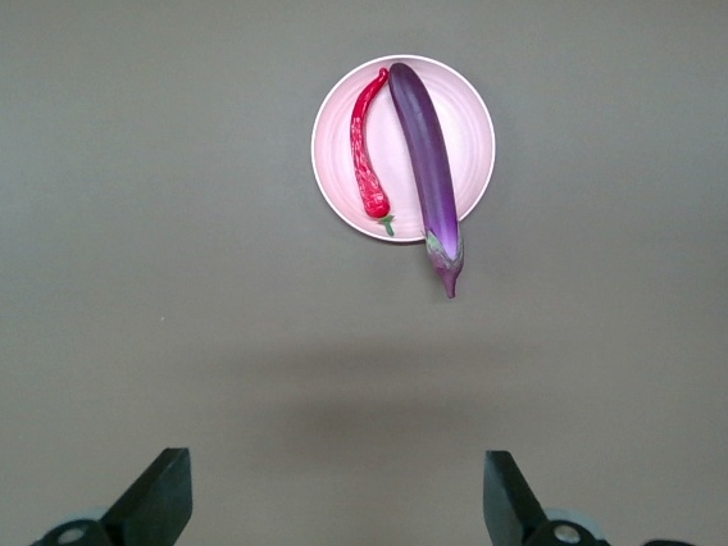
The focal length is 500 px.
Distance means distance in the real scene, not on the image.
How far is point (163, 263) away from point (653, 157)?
567 mm

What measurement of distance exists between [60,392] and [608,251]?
2.166 ft

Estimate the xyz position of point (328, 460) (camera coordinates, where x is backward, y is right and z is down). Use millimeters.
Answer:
(-589, -41, 223)

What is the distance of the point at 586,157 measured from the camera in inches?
21.61

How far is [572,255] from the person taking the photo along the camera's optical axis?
559mm

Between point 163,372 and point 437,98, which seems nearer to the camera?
point 437,98

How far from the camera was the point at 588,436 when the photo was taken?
1.891 ft

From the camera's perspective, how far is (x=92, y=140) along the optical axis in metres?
0.56

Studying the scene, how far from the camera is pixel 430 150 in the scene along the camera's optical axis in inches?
19.79

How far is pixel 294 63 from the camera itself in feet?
1.80

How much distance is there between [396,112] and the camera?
544 millimetres

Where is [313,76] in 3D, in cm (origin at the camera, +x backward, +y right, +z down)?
(-55.0, -5.6, -21.8)

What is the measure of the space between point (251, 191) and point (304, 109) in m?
0.11

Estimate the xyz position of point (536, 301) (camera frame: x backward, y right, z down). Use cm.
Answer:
(-56.5, 19.8, 3.3)

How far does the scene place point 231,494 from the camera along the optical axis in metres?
0.60

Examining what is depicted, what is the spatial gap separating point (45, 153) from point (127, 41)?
0.16 m

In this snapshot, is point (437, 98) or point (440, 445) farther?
point (440, 445)

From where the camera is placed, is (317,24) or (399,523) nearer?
(317,24)

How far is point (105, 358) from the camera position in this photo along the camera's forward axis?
0.59 m

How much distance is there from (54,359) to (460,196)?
51.0 centimetres

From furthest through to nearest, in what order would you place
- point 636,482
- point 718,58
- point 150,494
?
point 636,482 → point 718,58 → point 150,494

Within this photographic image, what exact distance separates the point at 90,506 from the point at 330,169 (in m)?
0.50

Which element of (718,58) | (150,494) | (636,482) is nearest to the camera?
(150,494)
